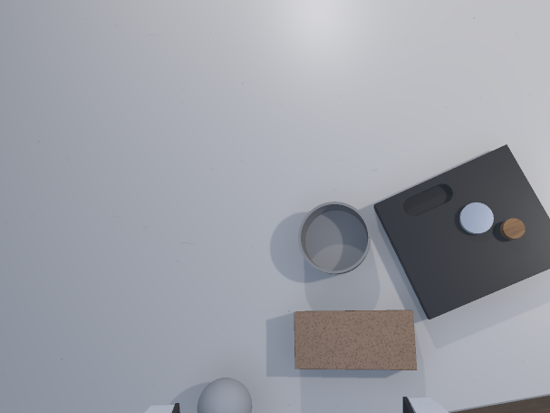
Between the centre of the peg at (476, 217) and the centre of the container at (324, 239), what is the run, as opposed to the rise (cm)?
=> 14.5
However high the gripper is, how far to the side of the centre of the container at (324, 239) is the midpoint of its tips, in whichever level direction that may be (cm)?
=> 9.9
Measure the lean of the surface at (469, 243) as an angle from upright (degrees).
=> 90
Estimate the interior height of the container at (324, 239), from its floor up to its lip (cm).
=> 3.1
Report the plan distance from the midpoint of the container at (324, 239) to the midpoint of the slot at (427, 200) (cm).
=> 10.6
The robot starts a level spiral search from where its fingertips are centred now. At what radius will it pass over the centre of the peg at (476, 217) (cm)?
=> 17.8
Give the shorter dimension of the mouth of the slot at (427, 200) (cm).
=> 2.1
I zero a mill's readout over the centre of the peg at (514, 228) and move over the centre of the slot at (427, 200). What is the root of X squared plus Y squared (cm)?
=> 8.6
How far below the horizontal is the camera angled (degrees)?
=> 74
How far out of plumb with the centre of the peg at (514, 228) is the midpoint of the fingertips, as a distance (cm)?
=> 19.8
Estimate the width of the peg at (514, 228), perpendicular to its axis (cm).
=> 2.0
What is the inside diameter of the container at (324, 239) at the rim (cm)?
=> 7.0
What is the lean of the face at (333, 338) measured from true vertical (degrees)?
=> 90
